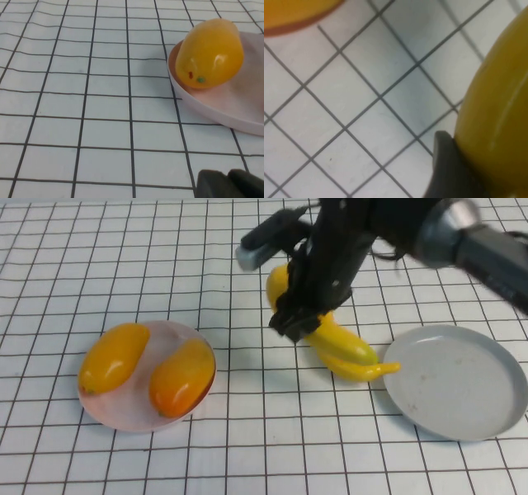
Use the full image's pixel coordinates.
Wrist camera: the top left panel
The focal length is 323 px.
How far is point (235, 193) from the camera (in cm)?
9.1
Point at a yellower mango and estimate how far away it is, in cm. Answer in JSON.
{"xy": [209, 53], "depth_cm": 30.3}
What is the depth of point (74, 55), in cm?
39.6
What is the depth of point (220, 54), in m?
0.302
